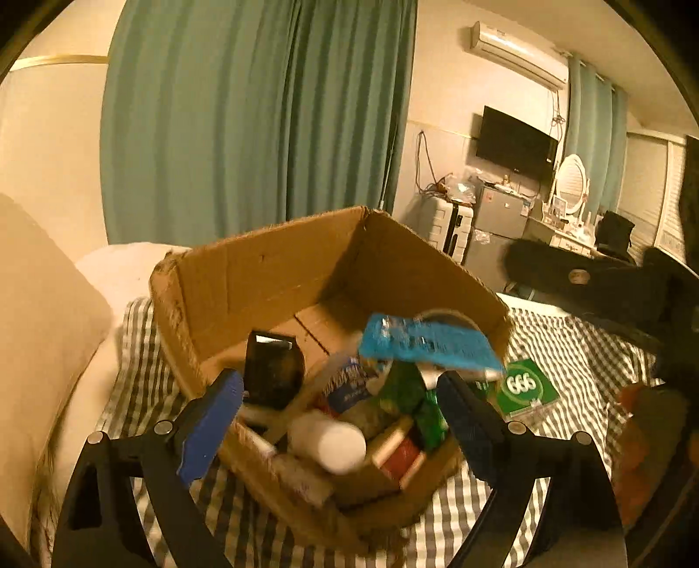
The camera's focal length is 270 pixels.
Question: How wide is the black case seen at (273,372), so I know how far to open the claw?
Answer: 5.4 cm

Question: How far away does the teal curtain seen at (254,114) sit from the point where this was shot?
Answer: 133.0 cm

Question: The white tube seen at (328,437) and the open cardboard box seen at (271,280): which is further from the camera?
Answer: The open cardboard box

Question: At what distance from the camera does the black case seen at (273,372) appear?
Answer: 22.7 cm

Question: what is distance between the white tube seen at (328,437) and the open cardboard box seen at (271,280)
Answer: 17.7 cm

